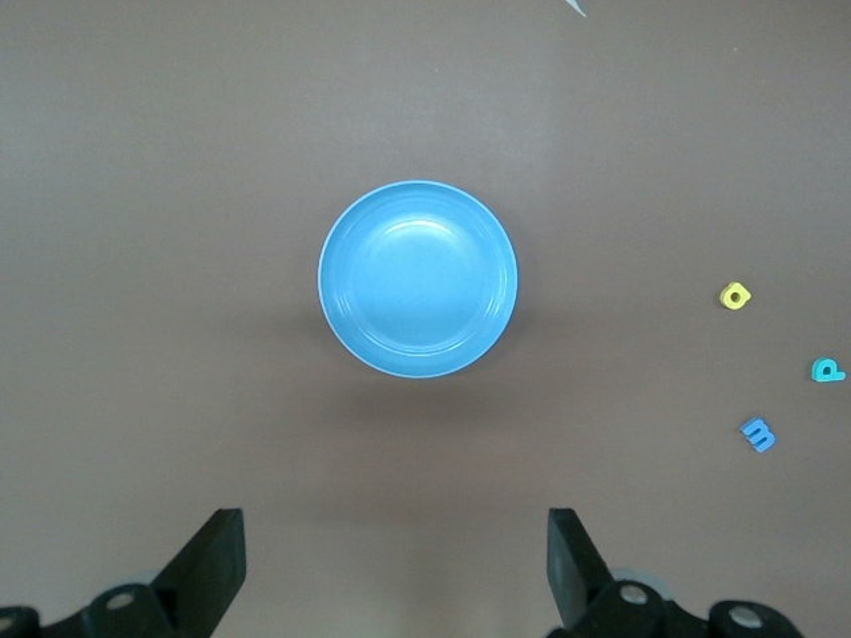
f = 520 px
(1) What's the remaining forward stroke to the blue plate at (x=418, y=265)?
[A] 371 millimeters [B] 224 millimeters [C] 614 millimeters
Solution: A
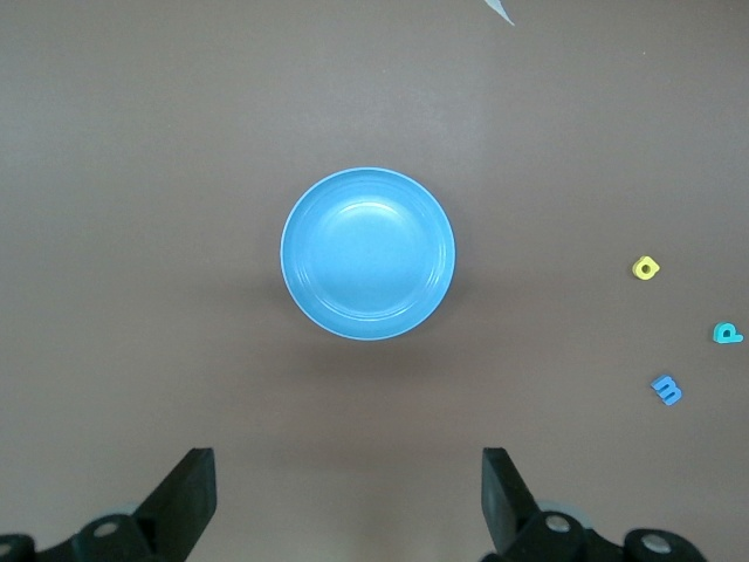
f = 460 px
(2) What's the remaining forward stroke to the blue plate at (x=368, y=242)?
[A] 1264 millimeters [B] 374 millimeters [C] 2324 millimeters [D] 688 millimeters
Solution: B
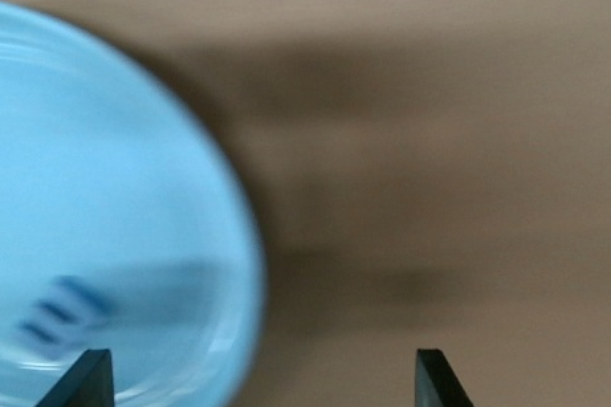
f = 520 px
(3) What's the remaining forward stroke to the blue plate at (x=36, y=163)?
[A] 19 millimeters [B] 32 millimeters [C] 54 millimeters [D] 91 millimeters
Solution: B
